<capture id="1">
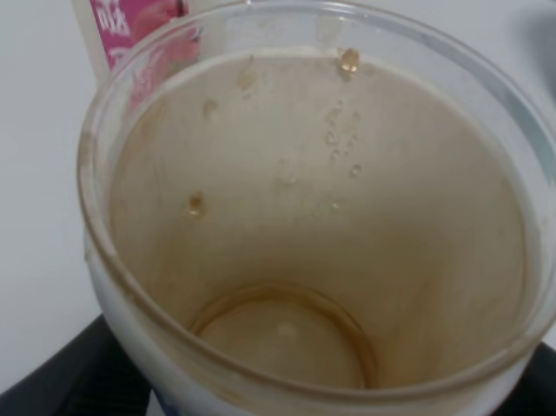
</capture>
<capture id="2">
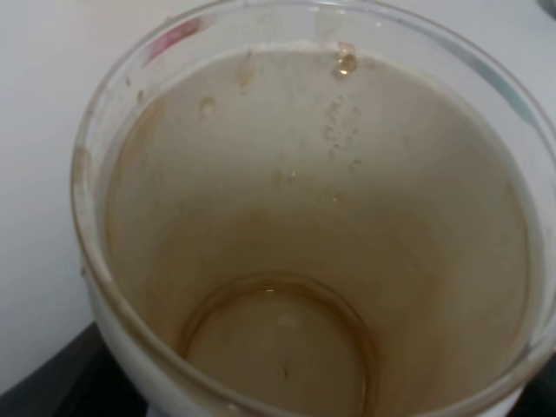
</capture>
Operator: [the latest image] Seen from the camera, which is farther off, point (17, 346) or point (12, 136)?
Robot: Point (12, 136).
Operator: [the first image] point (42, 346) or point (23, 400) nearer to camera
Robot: Point (23, 400).
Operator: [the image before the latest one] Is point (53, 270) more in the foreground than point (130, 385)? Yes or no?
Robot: No.
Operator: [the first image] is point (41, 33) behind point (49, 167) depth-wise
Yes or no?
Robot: Yes.
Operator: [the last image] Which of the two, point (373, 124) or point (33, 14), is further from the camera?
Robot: Point (33, 14).
